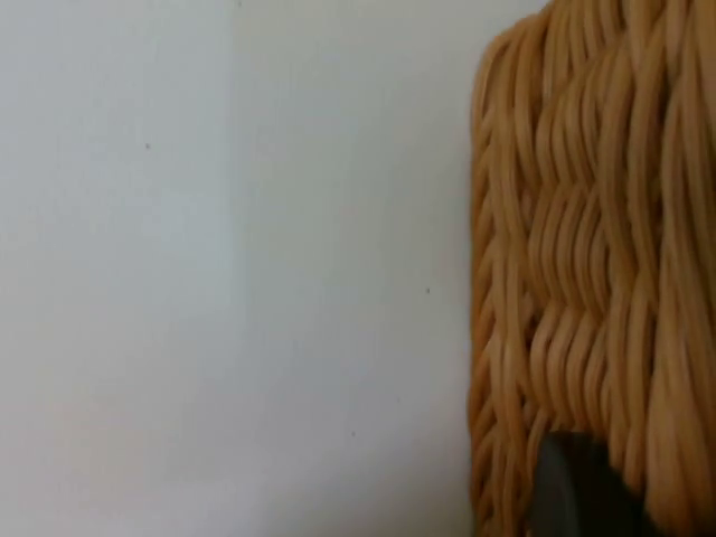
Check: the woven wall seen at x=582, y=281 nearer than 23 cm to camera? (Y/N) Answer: Y.
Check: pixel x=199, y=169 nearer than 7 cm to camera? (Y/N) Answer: N.
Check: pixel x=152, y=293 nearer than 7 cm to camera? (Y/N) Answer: N.
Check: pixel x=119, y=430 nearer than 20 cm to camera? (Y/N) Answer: Y.
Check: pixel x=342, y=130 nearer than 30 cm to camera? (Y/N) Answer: Y.
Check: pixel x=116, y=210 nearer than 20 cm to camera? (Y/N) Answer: Y.
